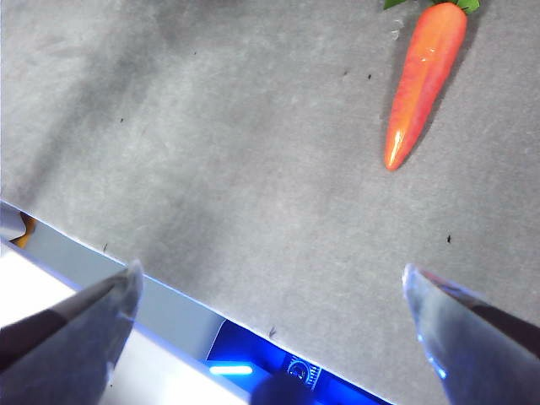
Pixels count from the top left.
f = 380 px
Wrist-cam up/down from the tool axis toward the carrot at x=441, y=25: up
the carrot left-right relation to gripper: right
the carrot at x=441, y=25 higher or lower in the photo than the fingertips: higher
